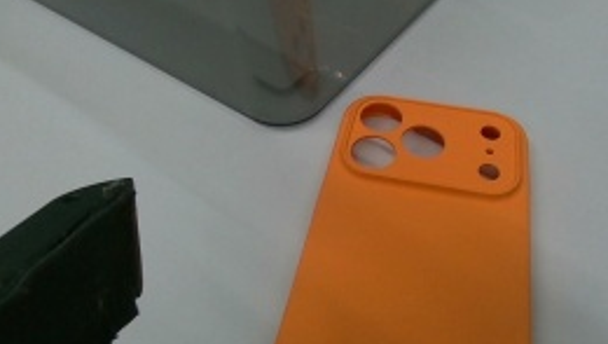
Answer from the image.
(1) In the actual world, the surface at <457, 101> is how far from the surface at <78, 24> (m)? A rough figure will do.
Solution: 0.20 m
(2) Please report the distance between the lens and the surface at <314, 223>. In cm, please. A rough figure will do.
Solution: 18 cm
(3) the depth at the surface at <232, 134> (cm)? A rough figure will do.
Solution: 22 cm
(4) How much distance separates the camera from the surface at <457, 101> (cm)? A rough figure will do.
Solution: 22 cm
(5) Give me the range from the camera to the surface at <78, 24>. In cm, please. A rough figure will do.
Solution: 27 cm
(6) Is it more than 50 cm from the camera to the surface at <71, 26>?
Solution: no
